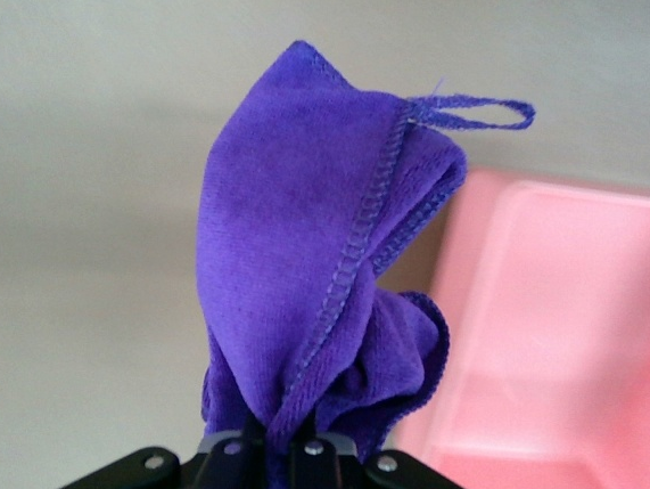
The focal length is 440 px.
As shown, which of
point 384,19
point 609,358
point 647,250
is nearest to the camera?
point 384,19

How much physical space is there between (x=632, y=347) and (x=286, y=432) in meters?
0.438

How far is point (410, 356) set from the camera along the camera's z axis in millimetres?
150

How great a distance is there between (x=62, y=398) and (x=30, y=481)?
0.128m

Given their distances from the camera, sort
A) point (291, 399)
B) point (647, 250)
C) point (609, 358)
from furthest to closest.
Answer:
point (609, 358) → point (647, 250) → point (291, 399)

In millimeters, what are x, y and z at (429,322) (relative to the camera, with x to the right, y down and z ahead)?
(41, 30, 171)

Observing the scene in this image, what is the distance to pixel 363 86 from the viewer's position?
1.103 ft

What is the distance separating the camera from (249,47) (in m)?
0.322

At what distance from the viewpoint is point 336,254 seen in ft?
0.415

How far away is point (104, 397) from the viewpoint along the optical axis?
0.427m

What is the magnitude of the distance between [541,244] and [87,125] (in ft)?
1.265

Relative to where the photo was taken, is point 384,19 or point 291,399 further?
point 384,19

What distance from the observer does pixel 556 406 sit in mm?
449

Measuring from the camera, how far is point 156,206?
1.181 feet

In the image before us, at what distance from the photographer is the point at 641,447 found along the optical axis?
42.0cm

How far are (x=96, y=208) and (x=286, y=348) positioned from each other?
30.0cm

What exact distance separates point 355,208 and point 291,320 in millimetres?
38

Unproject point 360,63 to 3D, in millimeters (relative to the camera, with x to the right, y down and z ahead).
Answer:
(26, -134, 330)

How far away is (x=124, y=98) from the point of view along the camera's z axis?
330 mm

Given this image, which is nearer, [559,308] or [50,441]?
[559,308]

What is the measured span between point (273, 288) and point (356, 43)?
0.256m

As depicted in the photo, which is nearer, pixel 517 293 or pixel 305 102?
pixel 305 102

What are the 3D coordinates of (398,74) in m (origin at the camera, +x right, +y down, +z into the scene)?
(0.055, -0.127, 0.334)
